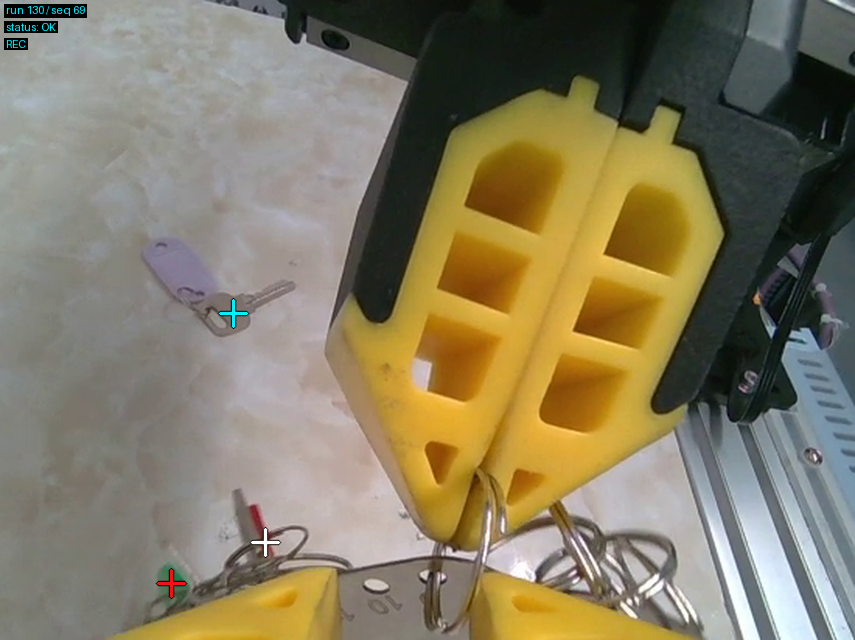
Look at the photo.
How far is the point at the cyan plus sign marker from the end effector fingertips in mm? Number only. 235
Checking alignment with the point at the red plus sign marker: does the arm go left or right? left
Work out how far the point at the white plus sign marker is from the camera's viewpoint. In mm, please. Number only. 238
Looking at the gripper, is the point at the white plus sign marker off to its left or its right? left
